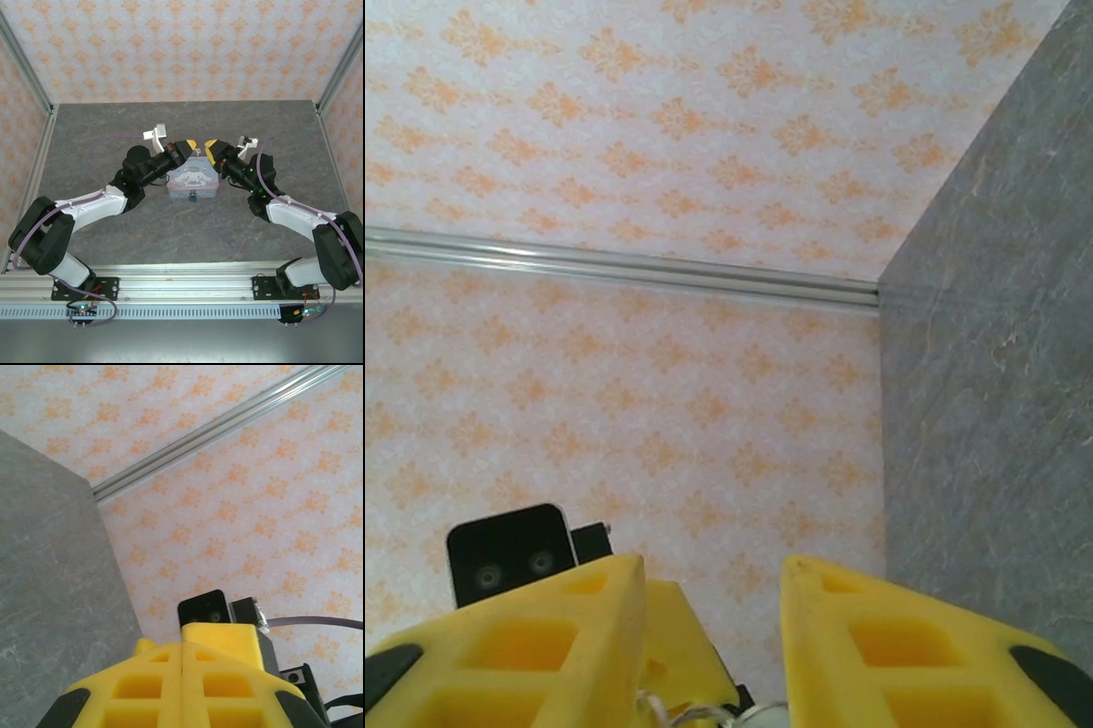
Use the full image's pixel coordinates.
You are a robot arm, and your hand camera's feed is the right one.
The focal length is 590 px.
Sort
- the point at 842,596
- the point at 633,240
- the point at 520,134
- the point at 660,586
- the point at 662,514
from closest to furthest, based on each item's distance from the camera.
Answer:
the point at 842,596 < the point at 660,586 < the point at 520,134 < the point at 662,514 < the point at 633,240

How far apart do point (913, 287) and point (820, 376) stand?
8.03 inches

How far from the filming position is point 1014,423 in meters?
0.449

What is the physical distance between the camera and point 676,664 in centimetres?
12.7

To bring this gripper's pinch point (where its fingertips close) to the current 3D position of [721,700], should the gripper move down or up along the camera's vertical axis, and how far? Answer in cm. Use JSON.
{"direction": "down", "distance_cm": 4.1}

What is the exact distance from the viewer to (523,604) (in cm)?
7.3

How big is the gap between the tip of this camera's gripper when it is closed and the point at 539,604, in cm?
3.0

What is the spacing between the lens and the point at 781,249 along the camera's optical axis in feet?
2.645

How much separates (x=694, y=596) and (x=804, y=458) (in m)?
0.225

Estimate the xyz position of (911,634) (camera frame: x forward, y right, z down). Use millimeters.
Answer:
(72, 22, 33)

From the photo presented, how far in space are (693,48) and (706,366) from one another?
42.2 cm

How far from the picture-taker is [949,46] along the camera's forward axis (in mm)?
486

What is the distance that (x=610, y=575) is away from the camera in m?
0.081

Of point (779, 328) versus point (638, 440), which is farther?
point (779, 328)

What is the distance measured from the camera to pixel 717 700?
13.2cm

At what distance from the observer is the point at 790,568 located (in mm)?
85

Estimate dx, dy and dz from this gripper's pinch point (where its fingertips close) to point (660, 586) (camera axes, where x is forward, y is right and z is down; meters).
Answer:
(0.049, -0.014, 0.019)

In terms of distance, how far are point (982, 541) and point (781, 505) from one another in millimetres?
328

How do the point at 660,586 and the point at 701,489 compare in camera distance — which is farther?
the point at 701,489

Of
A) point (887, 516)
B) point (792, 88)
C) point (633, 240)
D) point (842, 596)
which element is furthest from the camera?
point (633, 240)

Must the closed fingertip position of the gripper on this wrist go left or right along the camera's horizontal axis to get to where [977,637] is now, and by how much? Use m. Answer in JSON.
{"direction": "right", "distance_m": 0.030}

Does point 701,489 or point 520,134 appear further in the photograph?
point 701,489

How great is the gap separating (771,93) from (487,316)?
0.502m

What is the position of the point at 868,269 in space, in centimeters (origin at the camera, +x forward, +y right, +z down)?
(83.3, 19.6, -13.2)

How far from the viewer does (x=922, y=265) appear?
2.186 ft

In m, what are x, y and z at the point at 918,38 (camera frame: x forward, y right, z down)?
(0.483, 0.154, -0.266)

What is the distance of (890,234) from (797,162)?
17.6 centimetres
